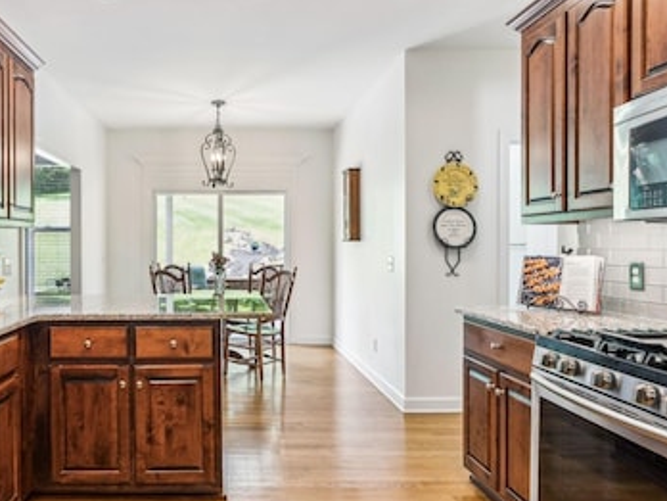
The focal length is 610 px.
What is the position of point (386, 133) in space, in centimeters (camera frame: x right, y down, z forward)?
(39, -95, 510)

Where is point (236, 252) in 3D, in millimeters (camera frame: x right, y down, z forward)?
(-1179, 23, 7214)

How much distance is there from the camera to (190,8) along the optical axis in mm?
3507

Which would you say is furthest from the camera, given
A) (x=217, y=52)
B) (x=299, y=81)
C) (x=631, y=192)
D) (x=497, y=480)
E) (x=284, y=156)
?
(x=284, y=156)

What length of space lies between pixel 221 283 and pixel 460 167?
1932 millimetres

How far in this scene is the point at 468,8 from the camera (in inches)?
149

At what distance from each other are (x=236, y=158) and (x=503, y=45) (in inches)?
136

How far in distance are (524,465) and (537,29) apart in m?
1.98

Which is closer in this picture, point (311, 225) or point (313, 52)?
point (313, 52)

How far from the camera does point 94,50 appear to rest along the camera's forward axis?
415 centimetres

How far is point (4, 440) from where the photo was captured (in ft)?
7.50

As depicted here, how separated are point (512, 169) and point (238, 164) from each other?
3.35 meters

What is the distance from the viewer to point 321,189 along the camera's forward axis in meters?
7.34

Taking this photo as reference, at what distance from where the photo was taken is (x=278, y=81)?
5198 millimetres

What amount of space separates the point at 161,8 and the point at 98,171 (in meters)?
3.44

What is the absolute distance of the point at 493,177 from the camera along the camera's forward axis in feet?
15.3

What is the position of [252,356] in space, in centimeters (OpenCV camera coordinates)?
(-85, 107, 615)

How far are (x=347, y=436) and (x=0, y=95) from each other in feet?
9.24

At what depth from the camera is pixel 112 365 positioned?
8.76 ft

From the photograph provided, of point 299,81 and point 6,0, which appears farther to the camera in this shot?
point 299,81

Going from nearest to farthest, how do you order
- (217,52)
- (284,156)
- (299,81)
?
(217,52), (299,81), (284,156)

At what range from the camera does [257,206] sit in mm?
7258

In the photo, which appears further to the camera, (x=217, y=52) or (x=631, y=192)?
(x=217, y=52)
